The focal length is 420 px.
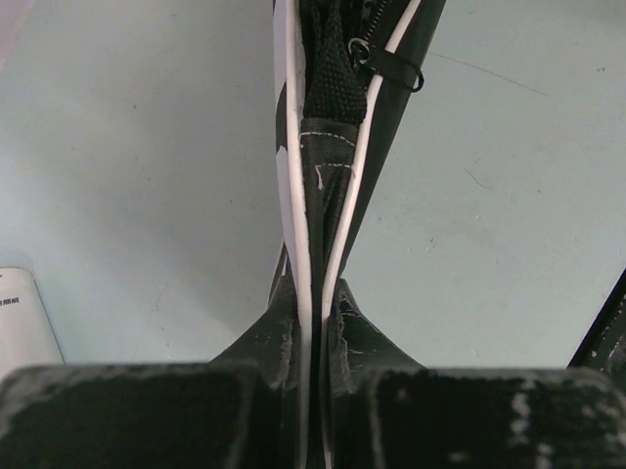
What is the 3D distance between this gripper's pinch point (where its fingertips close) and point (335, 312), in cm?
4.2

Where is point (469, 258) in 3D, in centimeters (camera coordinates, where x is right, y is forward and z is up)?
(11.2, 29.5, -1.7)

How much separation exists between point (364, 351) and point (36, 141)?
0.56 m

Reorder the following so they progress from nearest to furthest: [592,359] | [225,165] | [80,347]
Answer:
[592,359] < [225,165] < [80,347]

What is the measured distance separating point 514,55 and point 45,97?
1.683ft

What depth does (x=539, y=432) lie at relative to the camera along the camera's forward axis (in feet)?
0.10

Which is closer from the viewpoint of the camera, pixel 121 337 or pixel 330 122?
pixel 330 122

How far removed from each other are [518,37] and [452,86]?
0.06 m

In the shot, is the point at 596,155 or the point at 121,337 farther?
the point at 121,337

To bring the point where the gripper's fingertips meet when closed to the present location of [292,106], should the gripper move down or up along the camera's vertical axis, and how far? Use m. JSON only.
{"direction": "up", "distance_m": 0.048}

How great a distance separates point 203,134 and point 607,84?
1.081 ft

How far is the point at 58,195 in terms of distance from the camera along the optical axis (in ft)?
1.55

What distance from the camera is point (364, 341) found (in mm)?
88

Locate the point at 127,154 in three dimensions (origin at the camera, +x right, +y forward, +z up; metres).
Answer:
(-0.192, 0.440, 0.083)

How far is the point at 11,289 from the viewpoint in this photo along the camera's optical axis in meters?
0.42

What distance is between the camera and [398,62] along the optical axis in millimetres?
112

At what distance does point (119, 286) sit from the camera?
0.42 m

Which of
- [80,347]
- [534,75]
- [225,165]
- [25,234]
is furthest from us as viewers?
[25,234]

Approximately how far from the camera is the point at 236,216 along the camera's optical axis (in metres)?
0.38

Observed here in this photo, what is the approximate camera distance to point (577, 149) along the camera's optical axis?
278 mm

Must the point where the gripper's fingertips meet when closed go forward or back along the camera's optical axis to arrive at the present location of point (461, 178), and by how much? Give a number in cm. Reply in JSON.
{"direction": "forward", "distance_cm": 15.6}

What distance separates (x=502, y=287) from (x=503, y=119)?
0.398ft

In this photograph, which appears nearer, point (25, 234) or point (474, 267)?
point (474, 267)

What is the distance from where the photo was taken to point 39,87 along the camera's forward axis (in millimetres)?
516

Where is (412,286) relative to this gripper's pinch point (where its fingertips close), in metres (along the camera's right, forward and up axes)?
(0.071, 0.158, -0.020)

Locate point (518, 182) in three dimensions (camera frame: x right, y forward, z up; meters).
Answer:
(0.145, 0.290, 0.037)

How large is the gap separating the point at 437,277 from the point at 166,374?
287 mm
